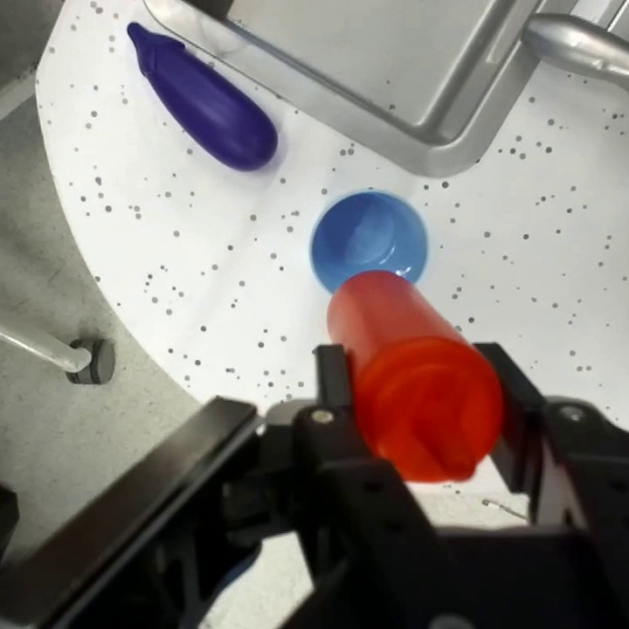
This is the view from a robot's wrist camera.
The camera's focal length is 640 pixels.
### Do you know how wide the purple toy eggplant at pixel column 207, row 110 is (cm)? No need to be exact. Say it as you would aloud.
Three centimetres.

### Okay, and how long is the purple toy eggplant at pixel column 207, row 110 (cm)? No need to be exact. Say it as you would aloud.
Eight centimetres.

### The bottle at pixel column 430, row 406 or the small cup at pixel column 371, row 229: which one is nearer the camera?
The bottle.

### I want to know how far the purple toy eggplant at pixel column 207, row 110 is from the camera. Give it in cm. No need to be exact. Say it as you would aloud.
Twenty-nine centimetres.

